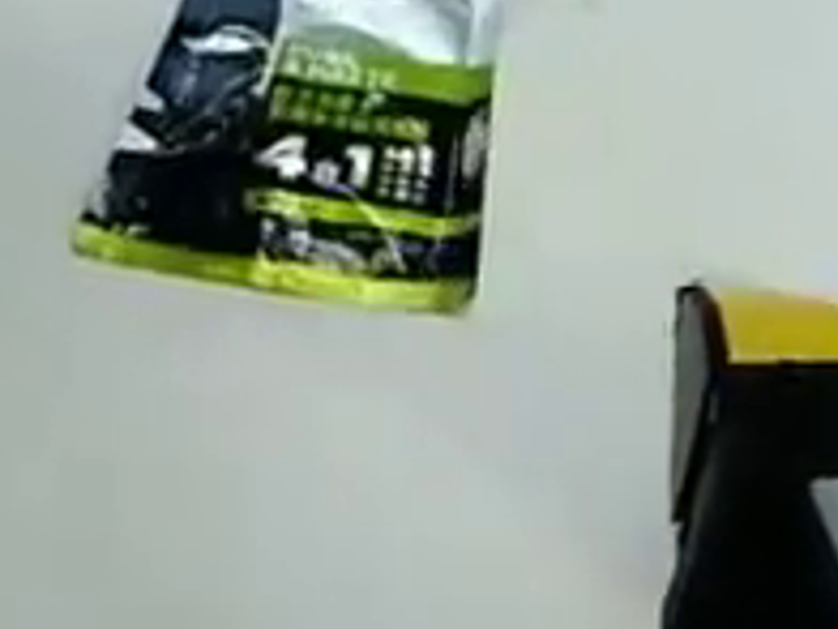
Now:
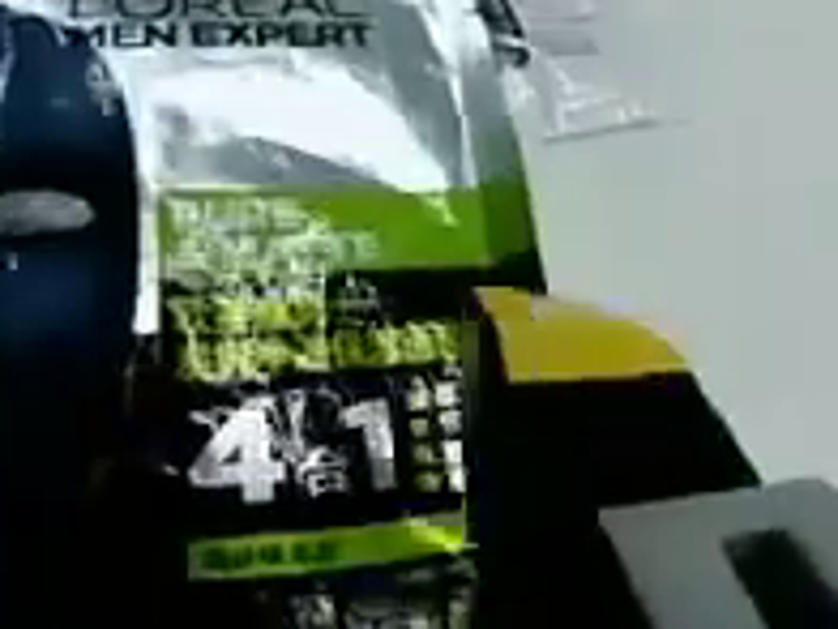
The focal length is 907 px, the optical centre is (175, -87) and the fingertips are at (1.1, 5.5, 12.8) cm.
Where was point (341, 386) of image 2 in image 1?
[350, 138]
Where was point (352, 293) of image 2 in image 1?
[372, 98]
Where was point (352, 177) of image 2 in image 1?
[393, 48]
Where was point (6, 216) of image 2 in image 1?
[207, 43]
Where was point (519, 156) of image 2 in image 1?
[495, 52]
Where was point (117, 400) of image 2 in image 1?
[233, 123]
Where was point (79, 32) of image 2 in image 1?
out of view
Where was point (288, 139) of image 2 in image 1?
[362, 26]
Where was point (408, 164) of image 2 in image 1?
[431, 48]
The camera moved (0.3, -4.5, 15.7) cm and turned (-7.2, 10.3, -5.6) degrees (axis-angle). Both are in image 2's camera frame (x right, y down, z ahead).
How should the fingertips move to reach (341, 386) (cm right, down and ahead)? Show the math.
Match in image 1: (350, 138)
Lens distortion: too large to triangulate
Estimated depth ≈ 13.7 cm
Right of the camera ≈ 2.8 cm
Down from the camera ≈ 8.0 cm
From the fingertips = (right, down, depth) − fingertips = (2.8, 8.0, 13.7) − (1.1, 5.5, 12.8) = (1.7, 2.5, 0.9) cm
Is that point where the fingertips would close? no
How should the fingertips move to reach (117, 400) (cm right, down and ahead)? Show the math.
Match in image 1: (233, 123)
Lens distortion: too large to triangulate
Estimated depth ≈ 13.3 cm
Right of the camera ≈ -1.0 cm
Down from the camera ≈ 8.0 cm
From the fingertips = (right, down, depth) − fingertips = (-1.0, 8.0, 13.3) − (1.1, 5.5, 12.8) = (-2.1, 2.5, 0.5) cm
Is that point where the fingertips would close? no
